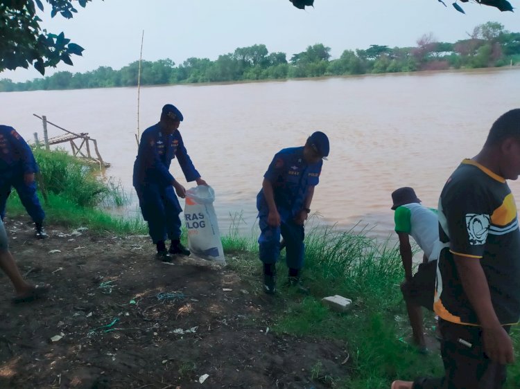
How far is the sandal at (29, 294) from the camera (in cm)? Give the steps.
Endpoints: (12, 300), (49, 287)
Real size ≈ 29.1 cm
Apparent size = √((49 - 12)² + (300 - 287)²) = 39 px
Focal length ≈ 470 px
Depth = focal length × real size / apparent size = 470 × 29.1 / 39 = 350.7 cm
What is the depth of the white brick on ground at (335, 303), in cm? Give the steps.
Endpoints: (323, 297), (350, 307)
Real size ≈ 22.9 cm
Apparent size = √((350 - 323)² + (307 - 297)²) = 29 px
Depth = focal length × real size / apparent size = 470 × 22.9 / 29 = 371.1 cm
